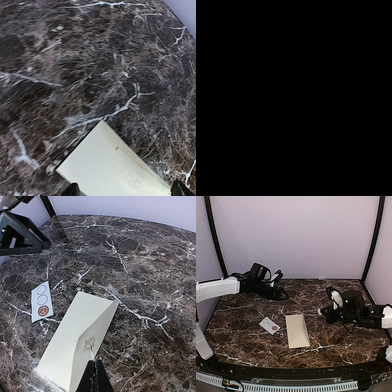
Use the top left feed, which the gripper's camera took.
**Question:** How far do the fingertips need to slide left or right to match up with the envelope near (112, 171)? [cm] Number only. Positive means right.
**Answer:** -1.9

**Question:** Distance of the envelope near (112, 171) from the lens? [cm] Number only.
**Answer:** 24.8

